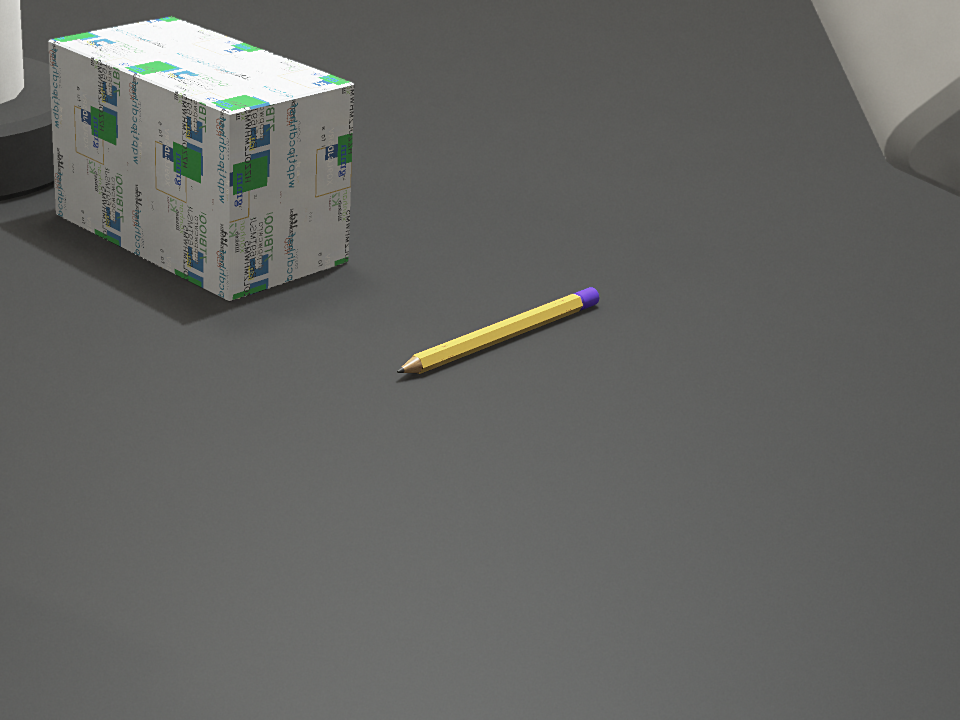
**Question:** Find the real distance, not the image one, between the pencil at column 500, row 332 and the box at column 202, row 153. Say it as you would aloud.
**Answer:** fourteen centimetres

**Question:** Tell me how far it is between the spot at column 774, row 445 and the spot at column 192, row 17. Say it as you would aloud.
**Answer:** fifty-seven centimetres

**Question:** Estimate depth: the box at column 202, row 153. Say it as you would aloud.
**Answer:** sixty-nine centimetres

